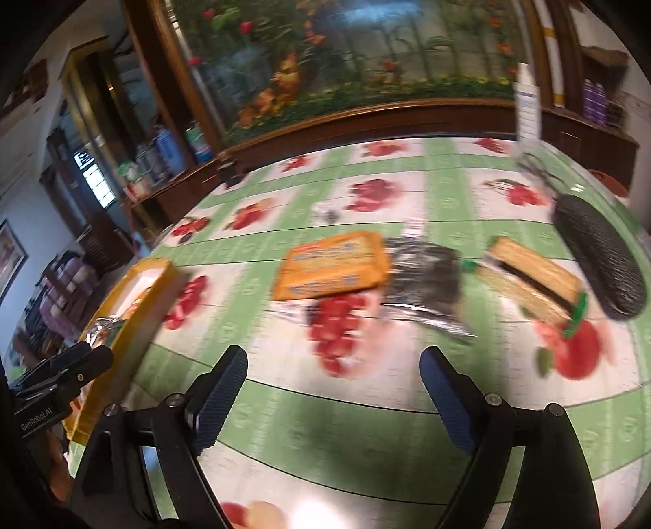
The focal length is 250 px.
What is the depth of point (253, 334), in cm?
21.4
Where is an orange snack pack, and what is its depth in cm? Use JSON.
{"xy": [332, 265], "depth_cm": 20.6}
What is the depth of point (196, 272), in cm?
32.4
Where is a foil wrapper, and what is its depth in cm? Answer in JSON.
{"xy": [427, 277], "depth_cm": 17.2}
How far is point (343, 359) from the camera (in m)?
0.17
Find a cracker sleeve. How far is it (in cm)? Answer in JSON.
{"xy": [529, 281], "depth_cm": 14.4}
